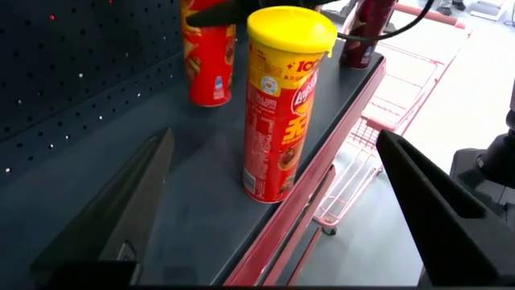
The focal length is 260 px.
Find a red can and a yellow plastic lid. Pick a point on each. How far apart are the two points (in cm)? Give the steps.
Red can: at (208, 41), depth ≈ 32.9 cm
Yellow plastic lid: at (290, 28), depth ≈ 20.6 cm
Difference in the image plane ≈ 9.7 cm
Depth difference = 32.9 - 20.6 = 12.3 cm
Distance = sqrt(difference in the image plane^2 + depth difference^2) = sqrt(9.7^2 + 12.3^2) = 15.7 cm
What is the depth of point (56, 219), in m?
0.306
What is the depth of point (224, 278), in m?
0.272
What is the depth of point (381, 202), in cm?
147.5
